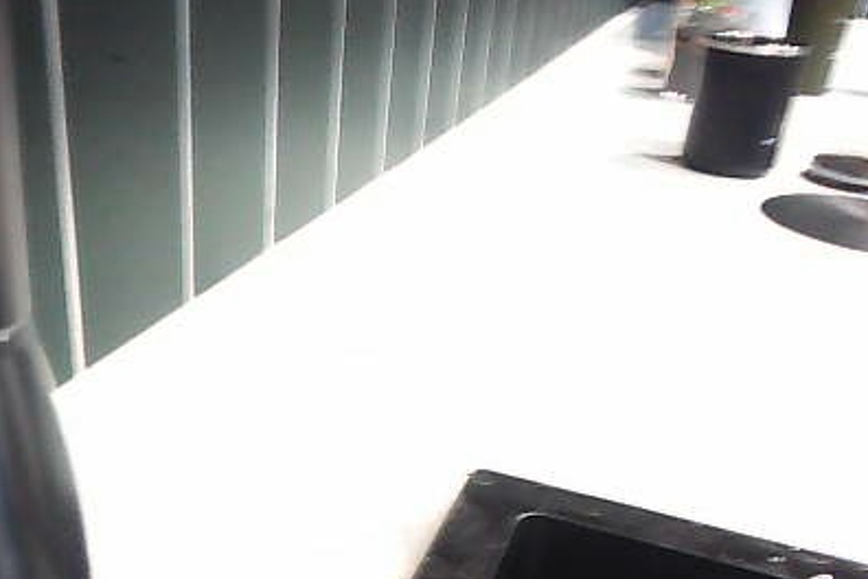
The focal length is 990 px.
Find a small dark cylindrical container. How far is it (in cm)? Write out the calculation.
Location: (750, 71)
Edge pixels: (698, 98), (784, 114)
Size in the image = sqrt((784 - 698)^2 + (114 - 98)^2) = 87 px
True size: about 7.1 cm
Depth = focal length * true size / size in the image = 990 * 7.1 / 87 = 80.8 cm
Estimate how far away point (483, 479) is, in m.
0.398
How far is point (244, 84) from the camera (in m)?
0.407
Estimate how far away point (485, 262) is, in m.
0.652
